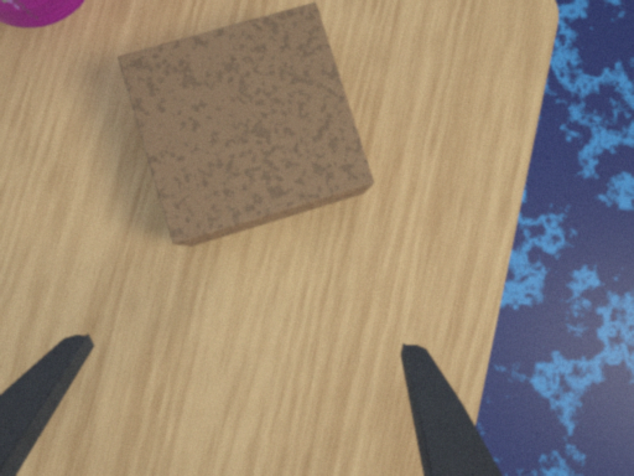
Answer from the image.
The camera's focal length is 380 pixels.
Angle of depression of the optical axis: 86°
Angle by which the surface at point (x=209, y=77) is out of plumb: 90°
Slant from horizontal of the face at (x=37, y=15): 86°
